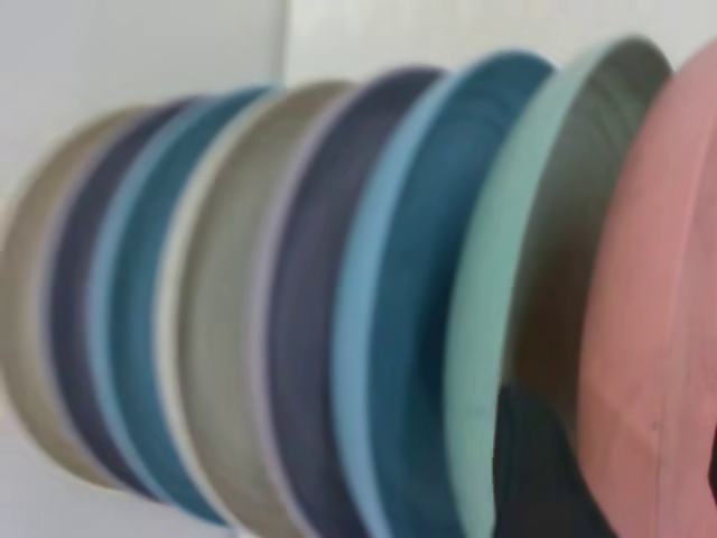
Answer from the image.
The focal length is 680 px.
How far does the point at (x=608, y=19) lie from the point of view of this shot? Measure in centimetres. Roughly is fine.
Around 42 centimetres.
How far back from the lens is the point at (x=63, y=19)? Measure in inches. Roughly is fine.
Around 19 inches.
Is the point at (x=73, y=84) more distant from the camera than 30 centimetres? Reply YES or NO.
YES.
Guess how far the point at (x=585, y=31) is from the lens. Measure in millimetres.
Around 426 millimetres.
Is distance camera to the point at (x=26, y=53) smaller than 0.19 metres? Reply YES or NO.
NO.
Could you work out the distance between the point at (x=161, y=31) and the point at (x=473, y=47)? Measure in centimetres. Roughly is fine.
Around 25 centimetres.
